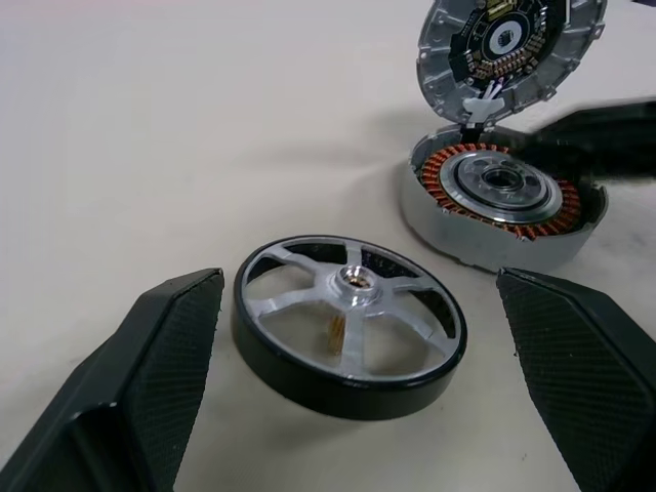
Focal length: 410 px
A string stretched from the motor housing seen at (499, 195) to the spoked rotor seen at (349, 323) would measure 11 cm.
In this image, the depth of the point at (276, 260) is roughly 16 cm.
Going straight from the point at (600, 182) to the lid seen at (509, 53) covers 7 cm.
When the lid seen at (509, 53) and the spoked rotor seen at (349, 323) are compared by distance to the camera, the closer is the spoked rotor.
In this photo, of the point at (598, 454) and the motor housing seen at (499, 195), the one closer to the camera is the point at (598, 454).
As for the point at (602, 343) and the point at (326, 444), the farther away is the point at (326, 444).
The straight-line distance between the point at (324, 281) and the point at (602, 343) is 9 cm.
The picture puts the point at (324, 281) at a depth of 14 cm.
